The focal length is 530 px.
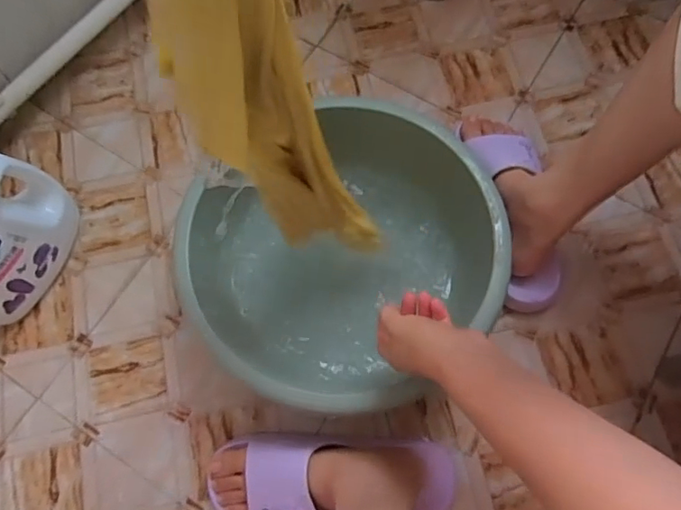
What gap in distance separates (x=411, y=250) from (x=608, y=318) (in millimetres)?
250

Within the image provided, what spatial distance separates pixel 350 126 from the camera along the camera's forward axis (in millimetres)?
616

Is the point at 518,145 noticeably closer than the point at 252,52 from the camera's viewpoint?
No

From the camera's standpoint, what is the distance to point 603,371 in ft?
2.026

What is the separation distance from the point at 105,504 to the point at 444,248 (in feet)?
1.591

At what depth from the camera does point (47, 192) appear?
624 millimetres

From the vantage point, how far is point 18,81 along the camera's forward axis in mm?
704

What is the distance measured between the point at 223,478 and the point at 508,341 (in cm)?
35.9

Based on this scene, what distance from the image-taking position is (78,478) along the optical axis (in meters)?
0.600

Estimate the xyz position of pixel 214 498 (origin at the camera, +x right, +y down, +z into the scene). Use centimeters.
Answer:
(-13.5, 26.2, 57.1)

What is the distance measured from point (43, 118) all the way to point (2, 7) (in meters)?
0.142

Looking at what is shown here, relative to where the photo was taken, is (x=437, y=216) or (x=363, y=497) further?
(x=437, y=216)

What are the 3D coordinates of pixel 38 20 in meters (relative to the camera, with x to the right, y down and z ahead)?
(-0.394, -0.307, 0.696)

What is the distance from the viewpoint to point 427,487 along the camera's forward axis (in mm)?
573

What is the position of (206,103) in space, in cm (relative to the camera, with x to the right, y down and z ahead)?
(-6.9, -7.8, 27.2)

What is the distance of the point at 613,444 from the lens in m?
0.313

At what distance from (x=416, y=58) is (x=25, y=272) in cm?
58.1

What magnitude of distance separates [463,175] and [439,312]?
19.8 centimetres

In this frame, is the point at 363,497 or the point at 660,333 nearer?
the point at 363,497

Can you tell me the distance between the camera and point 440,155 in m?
0.616

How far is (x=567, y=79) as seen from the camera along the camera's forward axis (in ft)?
2.432

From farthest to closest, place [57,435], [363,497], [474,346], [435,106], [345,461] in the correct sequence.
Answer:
[435,106], [57,435], [345,461], [363,497], [474,346]

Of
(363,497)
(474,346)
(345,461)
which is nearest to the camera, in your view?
(474,346)
